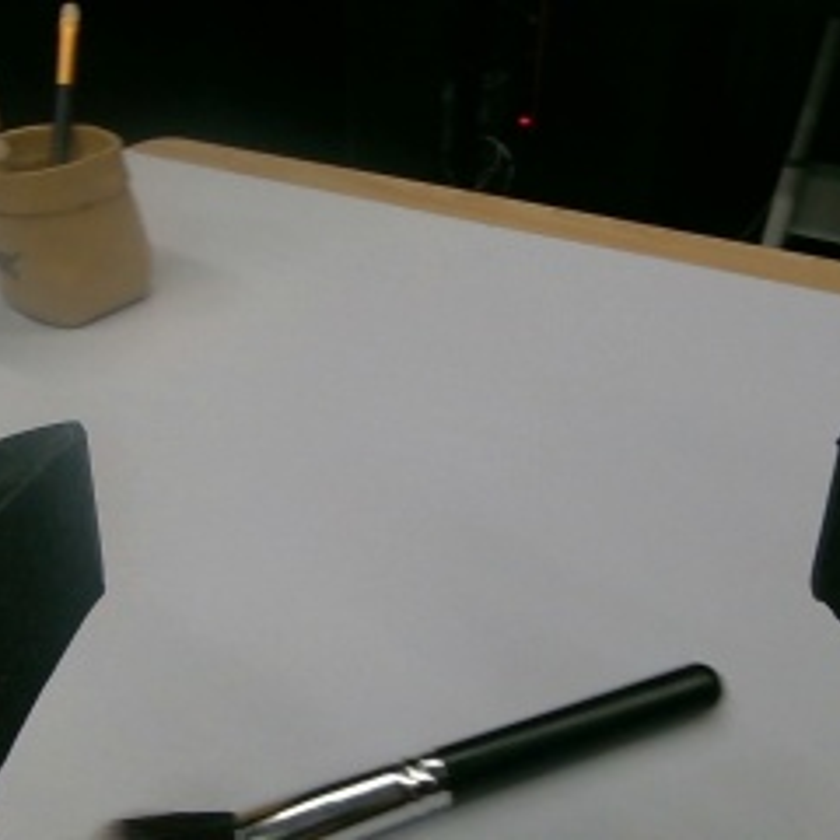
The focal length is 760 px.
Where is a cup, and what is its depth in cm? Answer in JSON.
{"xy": [64, 246], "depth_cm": 34.2}
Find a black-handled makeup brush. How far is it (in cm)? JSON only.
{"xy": [386, 796], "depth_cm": 16.2}
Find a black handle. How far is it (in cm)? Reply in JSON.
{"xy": [495, 761], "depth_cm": 16.7}
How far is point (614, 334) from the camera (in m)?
0.343
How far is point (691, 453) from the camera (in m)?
0.272
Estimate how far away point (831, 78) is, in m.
1.352
